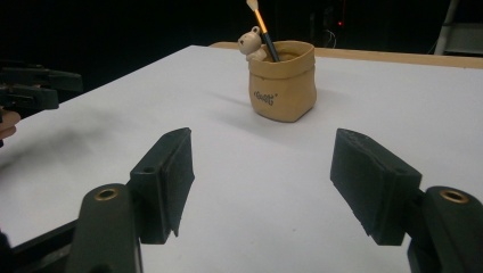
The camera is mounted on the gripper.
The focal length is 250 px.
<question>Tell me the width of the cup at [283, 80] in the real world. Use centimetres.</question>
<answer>roughly 7.5 cm</answer>
